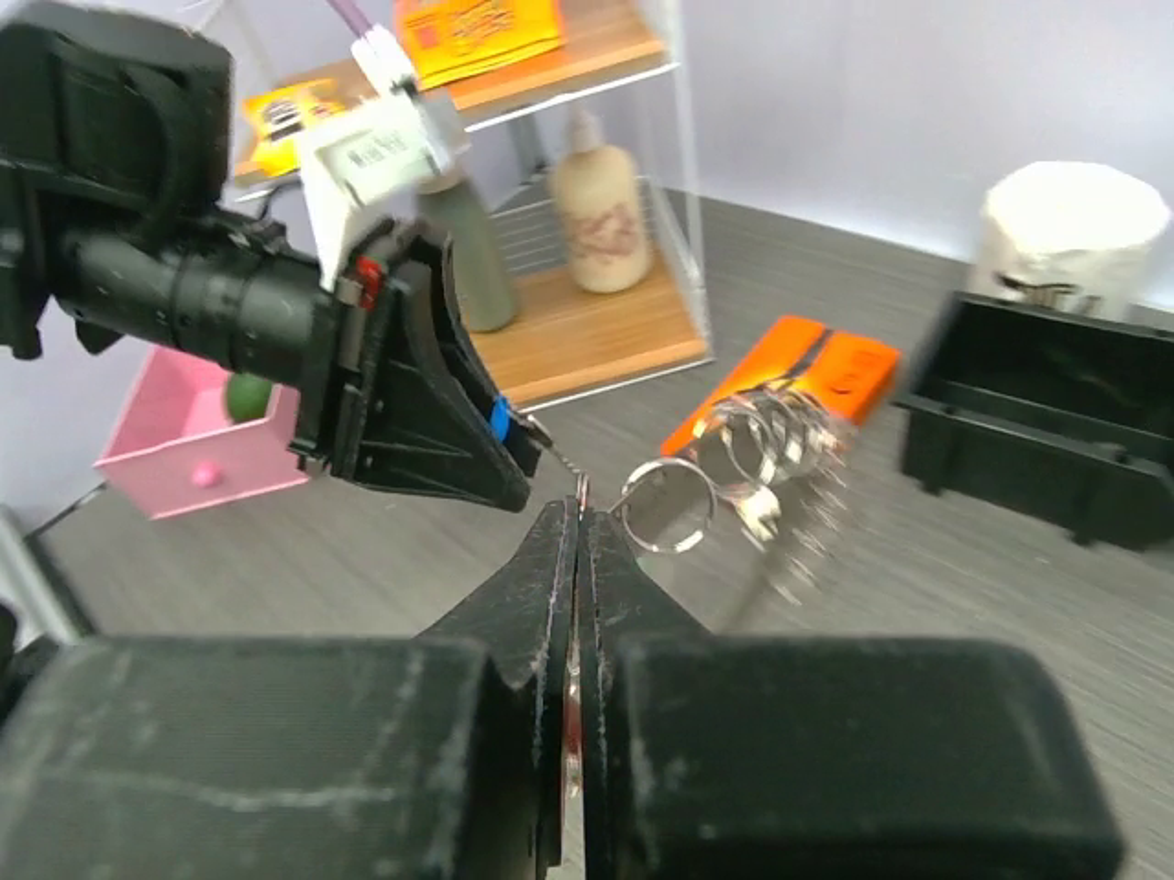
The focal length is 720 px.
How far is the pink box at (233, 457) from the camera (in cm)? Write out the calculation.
True size ≈ 17.0 cm
Endpoints: (120, 420), (304, 481)
Apparent size = √((304 − 120)² + (481 − 420)²) = 194 px
Distance = focal length × true size / apparent size = 720 × 17.0 / 194 = 63.1 cm
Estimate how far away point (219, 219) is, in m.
0.28
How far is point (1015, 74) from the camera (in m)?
0.54
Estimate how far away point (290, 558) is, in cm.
56.1
